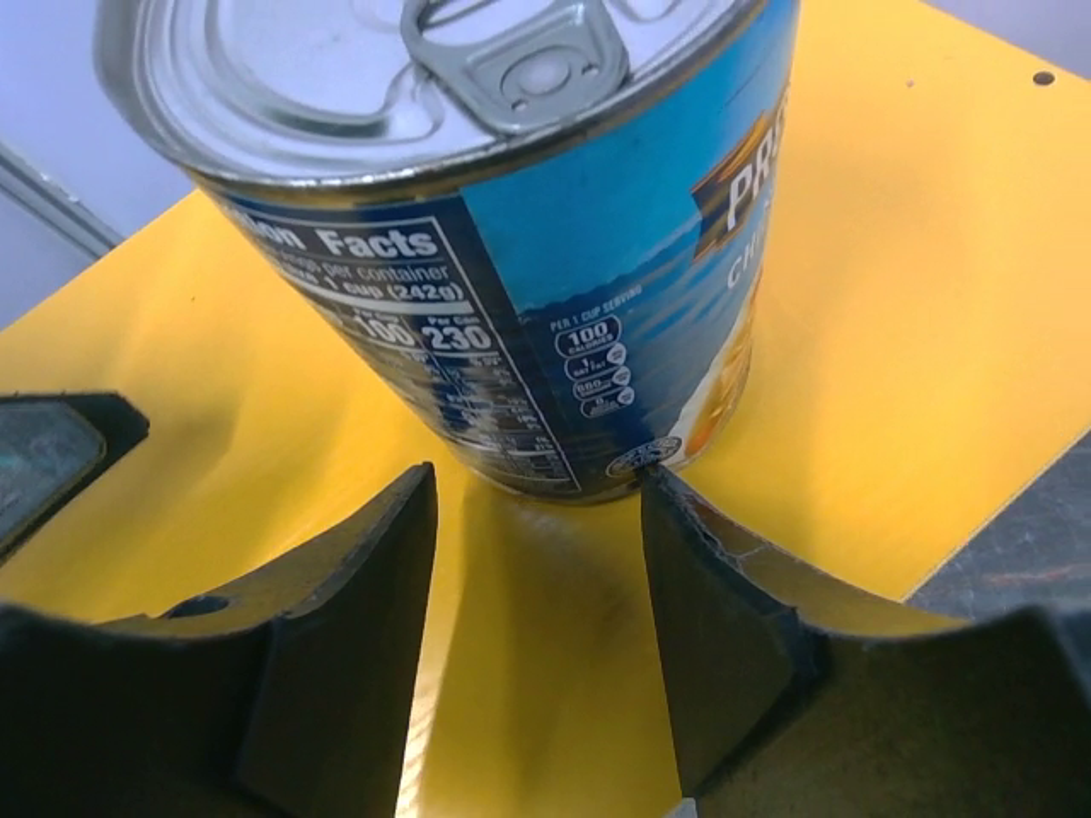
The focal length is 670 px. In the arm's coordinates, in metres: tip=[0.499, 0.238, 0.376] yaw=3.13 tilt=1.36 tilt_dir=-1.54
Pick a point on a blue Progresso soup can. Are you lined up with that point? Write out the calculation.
Blue Progresso soup can: pixel (517, 191)
Where the gripper would land, going straight down: (537, 486)
Offset right in the image ≈ 0.017 m (measured parallel to the ground, though from here the point appears left of the landing spot)
Offset up in the image ≈ -0.005 m (measured parallel to the ground, though from here the point appears above the landing spot)
Image right, in the arm's axes = (cos(yaw), sin(yaw)) = (cos(3.13), sin(3.13)) = (-1.000, 0.012)
Image up, in the arm's axes = (-sin(yaw), cos(yaw)) = (-0.012, -1.000)
Move = offset right · image right + offset up · image up = 0.017 · (-1.000, 0.012) + (-0.005) · (-0.012, -1.000) = (-0.017, 0.005) m
New position = tip + move = (0.499, 0.238) + (-0.017, 0.005) = (0.482, 0.243) m
Distance to move = √((-0.017)² + 0.005²) = 0.018 m
Lined up (within 0.02 m)? 0.018 < 0.02, so yes
